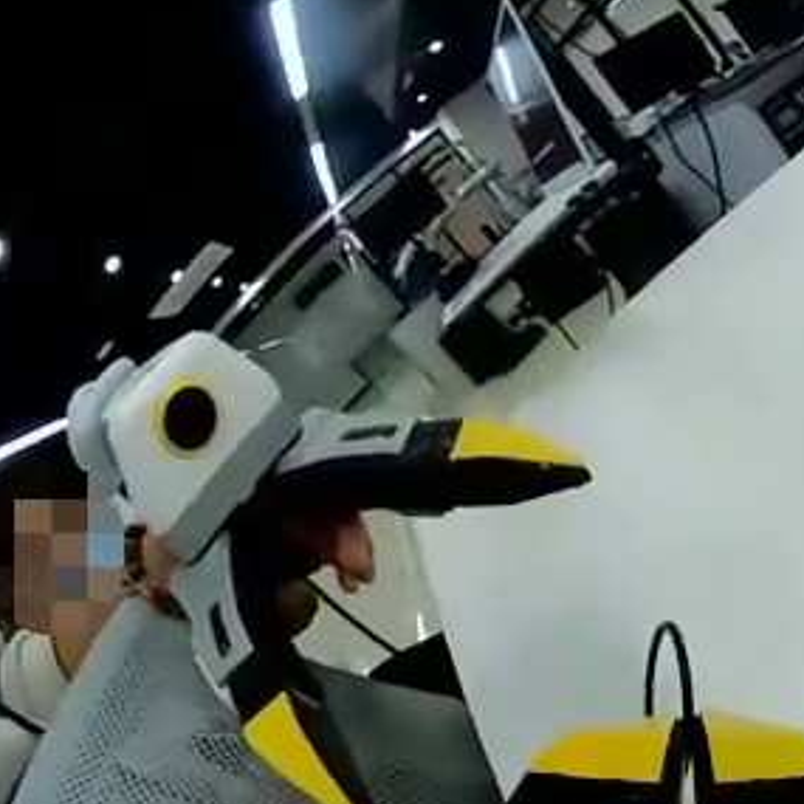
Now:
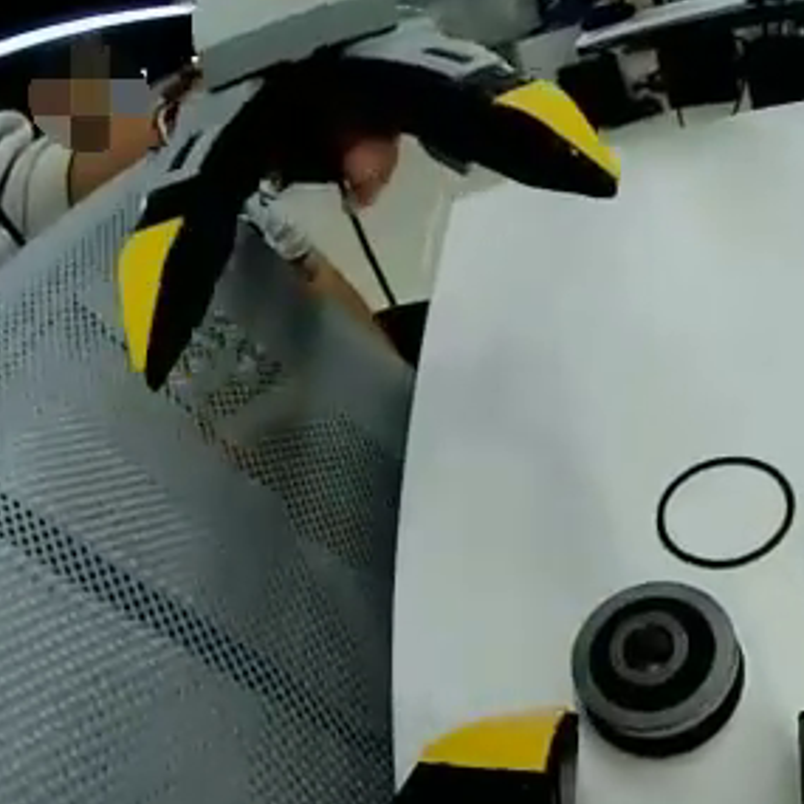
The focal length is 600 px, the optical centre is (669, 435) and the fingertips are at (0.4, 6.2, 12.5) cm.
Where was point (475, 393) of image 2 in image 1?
[529, 693]
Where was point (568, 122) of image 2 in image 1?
[523, 442]
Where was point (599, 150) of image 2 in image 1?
[563, 453]
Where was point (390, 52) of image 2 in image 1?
[315, 452]
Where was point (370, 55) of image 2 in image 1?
[301, 463]
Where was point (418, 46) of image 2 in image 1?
[335, 436]
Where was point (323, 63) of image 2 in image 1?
[266, 489]
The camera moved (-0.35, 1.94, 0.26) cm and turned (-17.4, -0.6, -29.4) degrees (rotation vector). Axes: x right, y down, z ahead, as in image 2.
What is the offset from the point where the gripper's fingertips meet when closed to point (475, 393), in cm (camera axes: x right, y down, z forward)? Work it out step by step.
Match in image 1: (529, 693)
Lens distortion: too large to triangulate
Depth ≈ 26.9 cm
Right of the camera ≈ -9.0 cm
Down from the camera ≈ -2.0 cm
From the fingertips = (right, down, depth) − fingertips = (-9.0, -2.0, 26.9) − (0.4, 6.2, 12.5) = (-9.4, -8.2, 14.4) cm
Between the fingers? no
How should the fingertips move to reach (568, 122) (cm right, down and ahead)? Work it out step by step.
Match in image 1: (523, 442)
Lens distortion: too large to triangulate
Depth ≈ 14.6 cm
Right of the camera ≈ -2.7 cm
Down from the camera ≈ -8.5 cm
From the fingertips = (right, down, depth) − fingertips = (-2.7, -8.5, 14.6) − (0.4, 6.2, 12.5) = (-3.1, -14.7, 2.1) cm
Between the fingers? no
